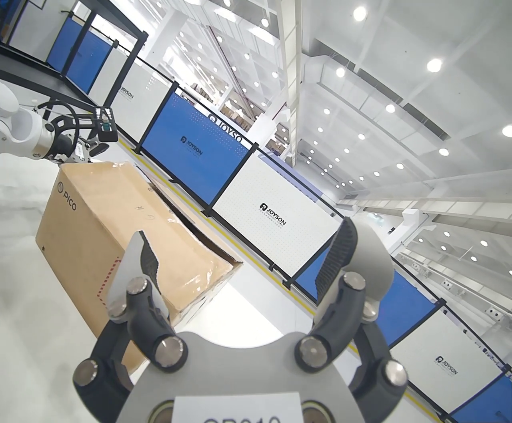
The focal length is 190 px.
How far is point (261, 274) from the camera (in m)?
2.22
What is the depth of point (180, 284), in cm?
26.1
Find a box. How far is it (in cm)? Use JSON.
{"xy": [100, 212], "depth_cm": 27.4}
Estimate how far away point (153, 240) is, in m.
0.29
